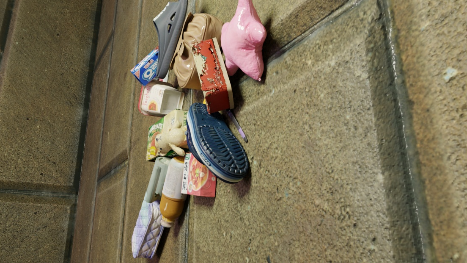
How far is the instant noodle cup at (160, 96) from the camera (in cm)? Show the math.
Edges: (139, 98), (183, 98)
True size across the view ≈ 14.0 cm
Apparent size = 183 − 139 = 44 px
Focal length ≈ 390 px
Depth = focal length × true size ÷ apparent size = 390 × 14.0 ÷ 44 = 124.1 cm
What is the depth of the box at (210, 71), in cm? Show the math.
Edges: (202, 41), (222, 110)
True size across the view ≈ 16.7 cm
Apparent size = √((222 − 202)² + (110 − 41)²) = 72 px
Depth = focal length × true size ÷ apparent size = 390 × 16.7 ÷ 72 = 90.5 cm
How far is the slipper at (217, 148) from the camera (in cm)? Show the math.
Edges: (189, 108), (241, 180)
True size across the view ≈ 19.7 cm
Apparent size = √((241 − 189)² + (180 − 108)²) = 89 px
Depth = focal length × true size ÷ apparent size = 390 × 19.7 ÷ 89 = 86.3 cm
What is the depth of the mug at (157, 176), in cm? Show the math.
Edges: (163, 156), (150, 202)
True size across the view ≈ 13.4 cm
Apparent size = √((163 − 150)² + (202 − 156)²) = 48 px
Depth = focal length × true size ÷ apparent size = 390 × 13.4 ÷ 48 = 108.9 cm
